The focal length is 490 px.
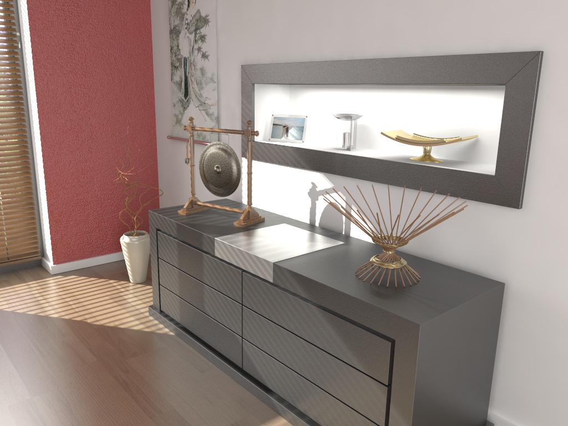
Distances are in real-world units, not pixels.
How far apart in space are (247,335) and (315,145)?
1.08 m

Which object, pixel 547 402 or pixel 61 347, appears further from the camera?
pixel 61 347

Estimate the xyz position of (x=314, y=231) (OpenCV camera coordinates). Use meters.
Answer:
(0.14, 0.09, 2.28)

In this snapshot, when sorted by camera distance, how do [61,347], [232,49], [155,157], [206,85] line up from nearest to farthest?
[61,347] < [232,49] < [206,85] < [155,157]

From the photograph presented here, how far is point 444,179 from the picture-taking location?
186 centimetres

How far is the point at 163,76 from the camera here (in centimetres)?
343

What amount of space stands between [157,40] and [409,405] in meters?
2.93

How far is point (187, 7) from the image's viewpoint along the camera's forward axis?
3045 mm

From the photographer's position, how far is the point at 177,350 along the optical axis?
7.85 ft

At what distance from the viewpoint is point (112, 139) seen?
11.3ft

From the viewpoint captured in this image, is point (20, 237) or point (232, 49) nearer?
point (232, 49)

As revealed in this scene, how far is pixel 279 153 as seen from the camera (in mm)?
2573

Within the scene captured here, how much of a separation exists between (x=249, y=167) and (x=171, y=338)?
0.96 m

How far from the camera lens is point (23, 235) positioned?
132 inches

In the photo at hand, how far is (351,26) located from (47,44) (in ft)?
6.61

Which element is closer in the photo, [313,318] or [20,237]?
[313,318]

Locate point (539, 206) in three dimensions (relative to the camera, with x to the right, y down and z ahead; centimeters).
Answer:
(85, -2, 163)

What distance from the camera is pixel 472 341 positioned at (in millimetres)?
1614

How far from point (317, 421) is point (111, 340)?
1214 millimetres

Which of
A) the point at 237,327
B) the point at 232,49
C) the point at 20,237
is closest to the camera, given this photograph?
the point at 237,327

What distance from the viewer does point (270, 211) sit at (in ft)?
8.96

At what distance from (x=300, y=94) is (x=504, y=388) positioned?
5.84 feet

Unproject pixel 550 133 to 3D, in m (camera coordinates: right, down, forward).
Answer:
(0.85, -0.25, 1.57)
